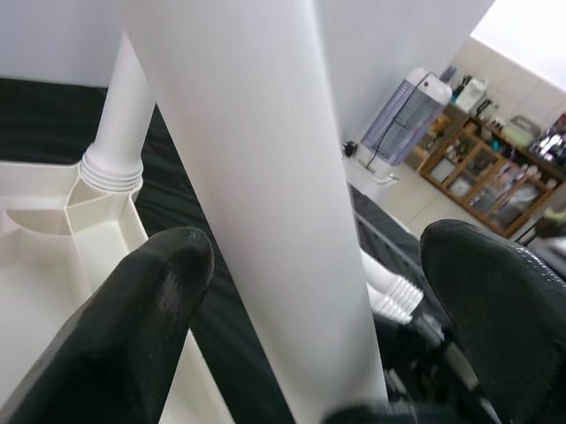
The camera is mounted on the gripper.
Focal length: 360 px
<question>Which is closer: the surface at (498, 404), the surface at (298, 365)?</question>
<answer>the surface at (498, 404)</answer>
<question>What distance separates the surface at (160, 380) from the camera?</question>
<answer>0.069 m</answer>
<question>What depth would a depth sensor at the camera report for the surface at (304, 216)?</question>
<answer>0.083 m</answer>
